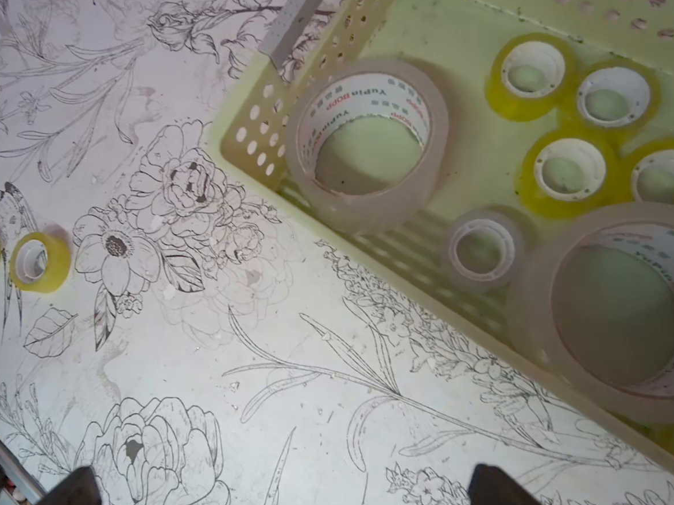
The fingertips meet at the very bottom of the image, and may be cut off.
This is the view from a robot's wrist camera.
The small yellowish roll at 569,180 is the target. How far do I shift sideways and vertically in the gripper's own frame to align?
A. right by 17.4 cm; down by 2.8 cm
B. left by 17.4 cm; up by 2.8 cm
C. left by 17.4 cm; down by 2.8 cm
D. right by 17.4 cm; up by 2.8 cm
D
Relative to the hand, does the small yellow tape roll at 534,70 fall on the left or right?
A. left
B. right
B
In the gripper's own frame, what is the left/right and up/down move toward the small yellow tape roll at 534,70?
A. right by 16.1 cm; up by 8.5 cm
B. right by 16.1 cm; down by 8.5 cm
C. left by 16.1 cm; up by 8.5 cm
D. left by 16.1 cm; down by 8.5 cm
A
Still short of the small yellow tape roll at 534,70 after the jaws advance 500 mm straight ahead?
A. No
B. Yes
A
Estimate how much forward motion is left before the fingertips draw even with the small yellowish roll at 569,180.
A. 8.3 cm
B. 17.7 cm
B
